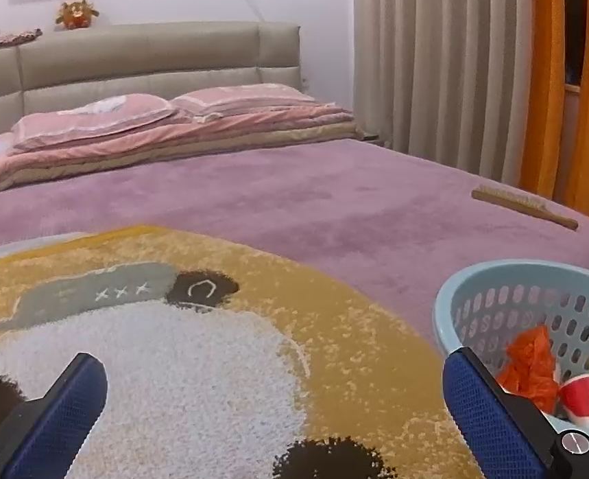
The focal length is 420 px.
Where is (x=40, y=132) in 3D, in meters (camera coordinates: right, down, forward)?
(-0.972, -0.415, 1.372)

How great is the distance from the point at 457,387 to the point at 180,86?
2.200 m

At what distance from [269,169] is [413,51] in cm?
141.5

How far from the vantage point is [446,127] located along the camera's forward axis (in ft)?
7.001

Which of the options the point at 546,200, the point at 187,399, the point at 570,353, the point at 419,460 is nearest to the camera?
the point at 419,460

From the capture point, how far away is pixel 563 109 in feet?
5.104

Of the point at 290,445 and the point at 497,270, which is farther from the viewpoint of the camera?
the point at 497,270

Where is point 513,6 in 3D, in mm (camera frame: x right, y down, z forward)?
(1057, -1104, 1594)

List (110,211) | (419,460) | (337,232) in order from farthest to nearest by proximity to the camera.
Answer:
(110,211)
(337,232)
(419,460)

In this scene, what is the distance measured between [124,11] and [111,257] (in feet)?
7.181

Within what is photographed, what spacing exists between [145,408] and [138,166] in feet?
4.672

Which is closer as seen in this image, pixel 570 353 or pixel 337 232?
pixel 570 353

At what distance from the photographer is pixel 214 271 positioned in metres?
0.341

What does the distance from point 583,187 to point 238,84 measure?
183.5 centimetres

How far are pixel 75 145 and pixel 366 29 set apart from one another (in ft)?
6.509

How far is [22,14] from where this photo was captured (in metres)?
1.653

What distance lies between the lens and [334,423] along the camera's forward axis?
0.202 metres

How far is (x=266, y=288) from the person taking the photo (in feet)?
1.041

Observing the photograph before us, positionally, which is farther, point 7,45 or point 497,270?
point 7,45

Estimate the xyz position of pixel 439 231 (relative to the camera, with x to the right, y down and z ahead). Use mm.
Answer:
(331, -18, 928)

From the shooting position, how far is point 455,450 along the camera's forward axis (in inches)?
7.09

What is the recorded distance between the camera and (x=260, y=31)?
226.6 cm

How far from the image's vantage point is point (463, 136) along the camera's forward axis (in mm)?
2032
